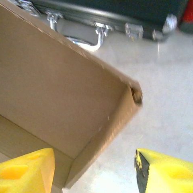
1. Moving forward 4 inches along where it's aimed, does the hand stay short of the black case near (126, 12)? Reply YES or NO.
YES
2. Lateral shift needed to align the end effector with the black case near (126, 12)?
4.5 centimeters right
